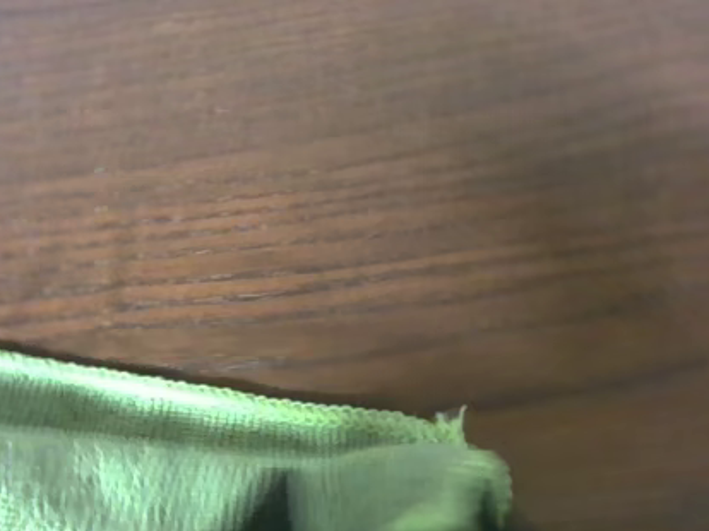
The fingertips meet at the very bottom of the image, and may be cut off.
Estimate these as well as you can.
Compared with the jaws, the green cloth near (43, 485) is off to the left.
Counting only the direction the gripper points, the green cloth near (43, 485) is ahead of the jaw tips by 0.8 in.
